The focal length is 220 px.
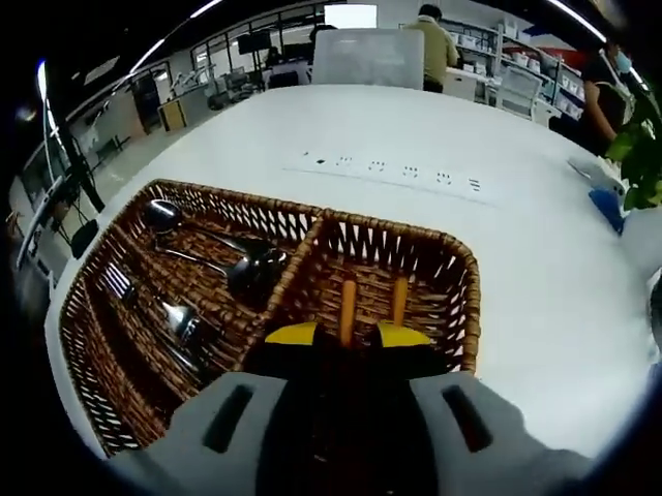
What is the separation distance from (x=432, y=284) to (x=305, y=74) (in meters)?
4.368

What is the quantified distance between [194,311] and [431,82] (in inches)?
84.98

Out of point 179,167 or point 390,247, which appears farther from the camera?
point 179,167

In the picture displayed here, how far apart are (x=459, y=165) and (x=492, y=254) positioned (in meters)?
0.152

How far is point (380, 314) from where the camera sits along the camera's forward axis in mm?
133

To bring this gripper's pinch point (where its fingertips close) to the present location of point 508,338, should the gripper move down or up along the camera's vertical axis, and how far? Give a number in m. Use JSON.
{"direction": "down", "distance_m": 0.023}

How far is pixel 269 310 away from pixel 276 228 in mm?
88

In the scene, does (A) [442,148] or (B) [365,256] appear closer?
(B) [365,256]

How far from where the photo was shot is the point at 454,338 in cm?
9.8

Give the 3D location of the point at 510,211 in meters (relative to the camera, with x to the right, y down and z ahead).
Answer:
(0.194, -0.023, 0.198)

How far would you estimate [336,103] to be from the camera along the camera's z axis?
484 mm

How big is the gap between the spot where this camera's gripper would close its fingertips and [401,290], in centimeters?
3.2

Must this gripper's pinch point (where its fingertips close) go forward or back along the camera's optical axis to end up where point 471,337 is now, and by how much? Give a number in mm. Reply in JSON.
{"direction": "back", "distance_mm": 51}

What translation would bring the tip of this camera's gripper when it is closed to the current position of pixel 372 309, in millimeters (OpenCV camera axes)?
(9, -4, 8)

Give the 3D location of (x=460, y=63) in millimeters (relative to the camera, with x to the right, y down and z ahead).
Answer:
(2557, -3624, 3163)

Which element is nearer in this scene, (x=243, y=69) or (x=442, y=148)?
(x=442, y=148)

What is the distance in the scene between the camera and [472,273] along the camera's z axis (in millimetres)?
99

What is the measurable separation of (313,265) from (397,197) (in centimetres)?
12.5

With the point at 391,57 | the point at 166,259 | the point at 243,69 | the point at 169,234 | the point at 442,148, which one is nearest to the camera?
the point at 166,259

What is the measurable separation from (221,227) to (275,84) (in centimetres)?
444.9

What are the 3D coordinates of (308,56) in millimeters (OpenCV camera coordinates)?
(-686, -3560, 3378)

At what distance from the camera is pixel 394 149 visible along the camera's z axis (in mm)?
293

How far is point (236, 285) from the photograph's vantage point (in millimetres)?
138

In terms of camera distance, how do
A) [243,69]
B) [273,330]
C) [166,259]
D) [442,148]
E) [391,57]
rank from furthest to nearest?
[243,69], [391,57], [442,148], [166,259], [273,330]

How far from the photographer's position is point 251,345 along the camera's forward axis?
0.270 feet

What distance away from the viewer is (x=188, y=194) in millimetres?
187

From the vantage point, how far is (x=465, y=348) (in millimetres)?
74
